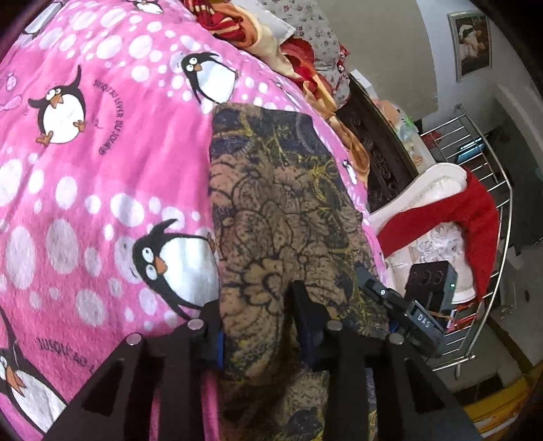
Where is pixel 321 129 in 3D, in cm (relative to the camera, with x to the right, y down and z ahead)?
(8.5, -14.7, 26.4)

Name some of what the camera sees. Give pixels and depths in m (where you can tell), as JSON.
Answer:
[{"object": "pink penguin blanket", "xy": [101, 169], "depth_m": 0.077}, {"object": "red cloth", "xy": [475, 217]}, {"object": "metal rack", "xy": [510, 195]}, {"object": "brown garment", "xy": [281, 203]}]

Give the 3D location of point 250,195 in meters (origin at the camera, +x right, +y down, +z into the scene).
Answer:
(-0.007, -0.021, 0.119)

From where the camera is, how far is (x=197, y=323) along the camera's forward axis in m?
0.078

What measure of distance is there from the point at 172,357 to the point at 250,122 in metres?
0.145

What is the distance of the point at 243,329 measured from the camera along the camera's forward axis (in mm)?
87

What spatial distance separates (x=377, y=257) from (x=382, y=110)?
119.3 centimetres

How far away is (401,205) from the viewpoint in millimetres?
561

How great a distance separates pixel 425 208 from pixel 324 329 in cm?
65.4

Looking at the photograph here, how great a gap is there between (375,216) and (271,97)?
0.586 metres

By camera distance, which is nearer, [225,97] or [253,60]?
[225,97]

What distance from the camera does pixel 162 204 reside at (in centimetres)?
9.9

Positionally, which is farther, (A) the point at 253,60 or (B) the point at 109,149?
(A) the point at 253,60

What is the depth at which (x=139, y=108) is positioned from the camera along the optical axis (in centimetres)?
9.4

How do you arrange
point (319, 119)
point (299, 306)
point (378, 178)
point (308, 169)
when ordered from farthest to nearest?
point (378, 178) > point (319, 119) > point (308, 169) > point (299, 306)

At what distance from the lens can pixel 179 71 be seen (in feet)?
0.345

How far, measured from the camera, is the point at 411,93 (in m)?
1.168

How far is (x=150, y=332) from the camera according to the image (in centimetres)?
7.5
